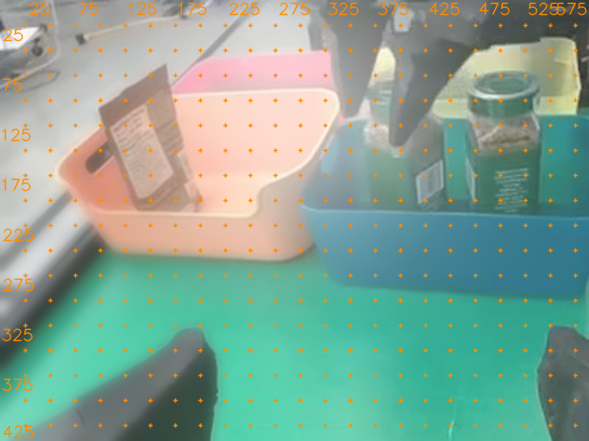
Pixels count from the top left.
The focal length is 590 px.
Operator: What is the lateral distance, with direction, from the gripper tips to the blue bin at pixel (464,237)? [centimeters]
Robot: Right: 7.7 cm
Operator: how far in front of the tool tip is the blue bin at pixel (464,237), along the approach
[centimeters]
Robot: About 24.9 cm
